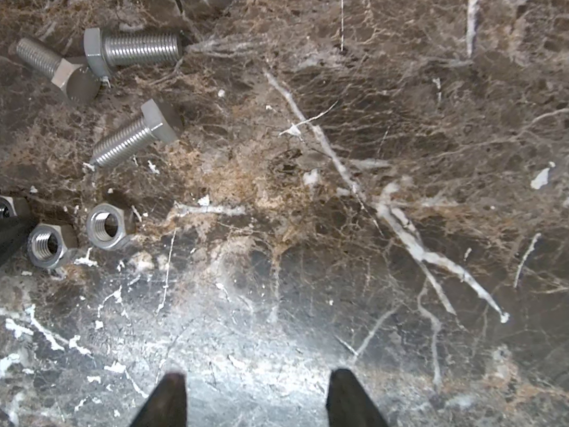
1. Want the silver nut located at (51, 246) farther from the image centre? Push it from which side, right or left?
right
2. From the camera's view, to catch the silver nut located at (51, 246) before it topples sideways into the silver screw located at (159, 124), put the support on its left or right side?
right
